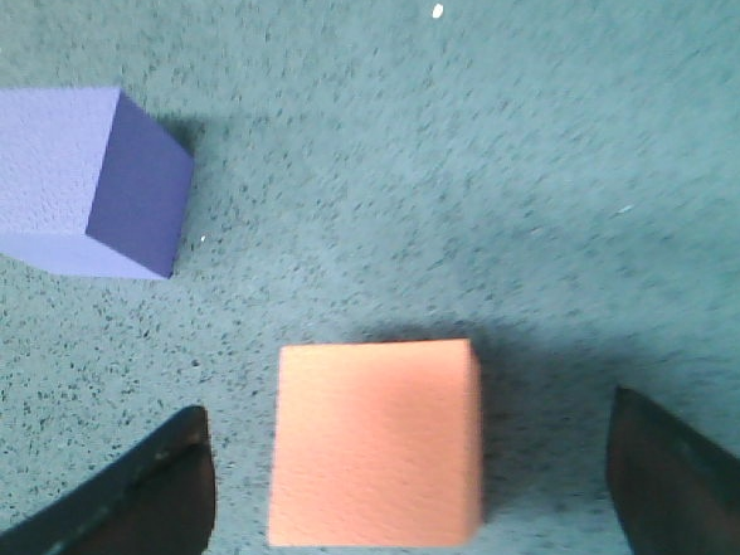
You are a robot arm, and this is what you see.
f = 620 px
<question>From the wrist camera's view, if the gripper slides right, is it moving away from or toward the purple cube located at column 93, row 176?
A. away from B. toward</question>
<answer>A. away from</answer>
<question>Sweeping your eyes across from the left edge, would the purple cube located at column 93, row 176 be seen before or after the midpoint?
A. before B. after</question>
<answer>A. before</answer>
